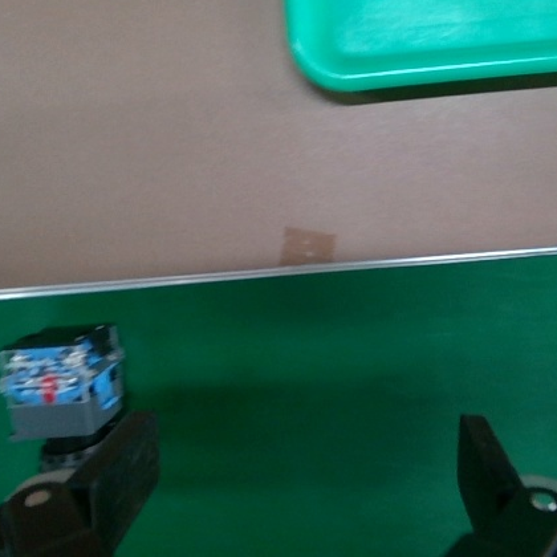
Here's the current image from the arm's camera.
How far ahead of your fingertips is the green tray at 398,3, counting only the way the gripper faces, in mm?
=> roughly 131 millimetres
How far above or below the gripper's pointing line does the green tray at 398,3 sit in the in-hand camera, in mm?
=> 173 millimetres up
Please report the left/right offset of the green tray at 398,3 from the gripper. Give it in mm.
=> 40 millimetres to the right
